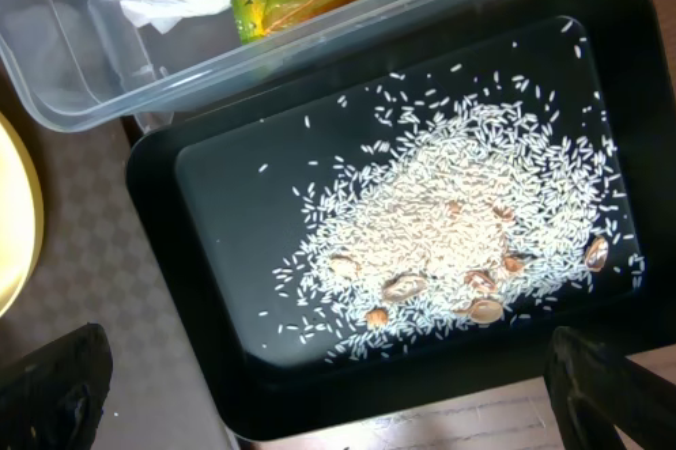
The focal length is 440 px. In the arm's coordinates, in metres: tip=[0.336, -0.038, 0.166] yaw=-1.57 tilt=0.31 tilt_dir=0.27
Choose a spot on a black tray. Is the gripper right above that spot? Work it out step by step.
Black tray: at (282, 396)
Going straight down, the gripper lands at: (348, 223)
Error right in the image ≈ -0.042 m
Error up in the image ≈ -0.115 m
Image right, in the arm's axes = (cos(yaw), sin(yaw)) = (cos(-1.57), sin(-1.57)) = (0.001, -1.000)
Image up, in the arm's axes = (-sin(yaw), cos(yaw)) = (1.000, 0.001)
Move = error right × image right + error up × image up = -0.042 × (0.001, -1.000) + (-0.115) × (1.000, 0.001) = (-0.115, 0.042) m
New position = tip + move = (0.336, -0.038) + (-0.115, 0.042) = (0.221, 0.004) m
Length of the move = √((-0.115)² + 0.042²) = 0.122 m
Lined up (within 0.02 m)? 0.122 ≥ 0.02, so no
